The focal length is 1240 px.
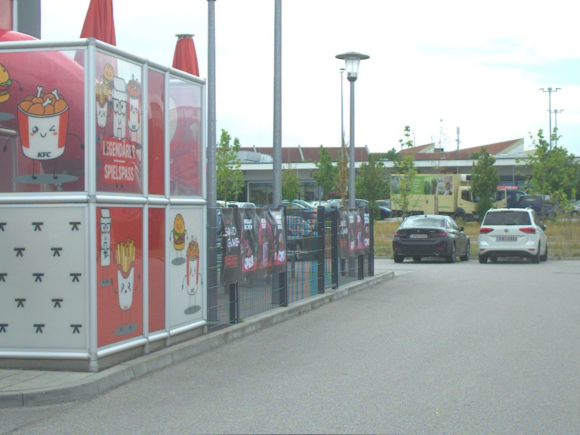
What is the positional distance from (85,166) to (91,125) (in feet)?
1.78

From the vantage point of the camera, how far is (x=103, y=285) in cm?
955

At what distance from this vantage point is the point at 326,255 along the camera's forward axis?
1789 centimetres

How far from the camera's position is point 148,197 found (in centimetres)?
1051

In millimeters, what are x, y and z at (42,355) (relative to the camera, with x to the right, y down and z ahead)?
(-1918, 1061, 9640)

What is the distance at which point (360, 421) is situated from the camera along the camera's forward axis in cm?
839

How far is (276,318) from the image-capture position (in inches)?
562

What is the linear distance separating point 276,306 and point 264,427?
676cm

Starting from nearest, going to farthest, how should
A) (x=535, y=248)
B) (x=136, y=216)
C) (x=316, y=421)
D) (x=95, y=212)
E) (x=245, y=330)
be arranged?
(x=316, y=421)
(x=95, y=212)
(x=136, y=216)
(x=245, y=330)
(x=535, y=248)

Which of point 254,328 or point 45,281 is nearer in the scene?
point 45,281

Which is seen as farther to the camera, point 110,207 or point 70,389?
point 110,207

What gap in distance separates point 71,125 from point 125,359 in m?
1.94

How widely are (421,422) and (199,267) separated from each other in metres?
4.05

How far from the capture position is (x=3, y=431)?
7.85m

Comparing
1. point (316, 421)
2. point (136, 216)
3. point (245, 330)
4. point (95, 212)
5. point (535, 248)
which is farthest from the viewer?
point (535, 248)

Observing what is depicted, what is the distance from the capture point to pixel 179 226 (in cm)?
1138

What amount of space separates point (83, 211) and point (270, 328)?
4.77m

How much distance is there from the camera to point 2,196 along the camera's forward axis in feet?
34.9

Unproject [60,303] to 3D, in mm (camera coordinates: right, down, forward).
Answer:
(-1777, 659, 9606)

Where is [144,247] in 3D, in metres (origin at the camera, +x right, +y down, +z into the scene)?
(-1.22, 0.25, 10.45)

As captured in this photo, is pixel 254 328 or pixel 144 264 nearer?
pixel 144 264

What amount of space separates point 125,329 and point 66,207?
1161 mm

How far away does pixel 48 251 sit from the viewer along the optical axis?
31.7 ft
